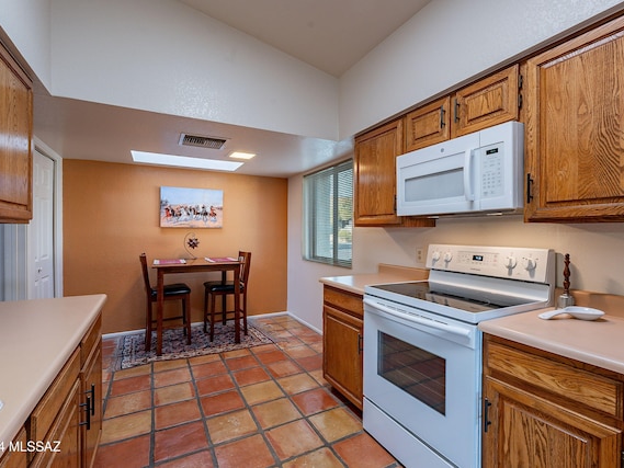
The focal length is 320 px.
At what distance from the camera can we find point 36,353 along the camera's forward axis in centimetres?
109

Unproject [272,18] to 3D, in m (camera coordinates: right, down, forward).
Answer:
(-0.28, -1.53, 2.30)

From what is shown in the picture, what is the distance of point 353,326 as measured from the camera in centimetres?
228

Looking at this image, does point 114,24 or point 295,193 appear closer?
point 114,24

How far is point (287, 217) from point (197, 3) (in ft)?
9.72

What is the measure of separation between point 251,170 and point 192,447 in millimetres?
3149

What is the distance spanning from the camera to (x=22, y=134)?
1660mm

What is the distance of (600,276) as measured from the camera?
152 centimetres

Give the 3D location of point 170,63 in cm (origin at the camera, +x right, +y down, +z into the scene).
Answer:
(-98, -118, 225)

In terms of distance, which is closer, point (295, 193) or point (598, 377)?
point (598, 377)

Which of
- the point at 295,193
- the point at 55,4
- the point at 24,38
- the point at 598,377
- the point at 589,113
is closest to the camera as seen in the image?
the point at 598,377

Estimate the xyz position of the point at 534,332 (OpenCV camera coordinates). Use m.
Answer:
(0.84, 0.37, 1.21)

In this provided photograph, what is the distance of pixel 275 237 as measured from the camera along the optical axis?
4.81 metres

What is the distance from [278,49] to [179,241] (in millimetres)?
2651

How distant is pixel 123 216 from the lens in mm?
3910

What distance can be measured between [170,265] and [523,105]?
3276 mm

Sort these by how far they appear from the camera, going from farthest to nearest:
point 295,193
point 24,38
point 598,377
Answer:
point 295,193, point 24,38, point 598,377

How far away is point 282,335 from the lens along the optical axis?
3.92m

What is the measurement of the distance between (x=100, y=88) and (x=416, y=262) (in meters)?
2.49

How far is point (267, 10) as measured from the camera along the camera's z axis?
224cm

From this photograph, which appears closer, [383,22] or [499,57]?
[499,57]

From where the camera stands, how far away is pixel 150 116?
2301 millimetres

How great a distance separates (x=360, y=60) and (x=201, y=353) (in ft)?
10.4
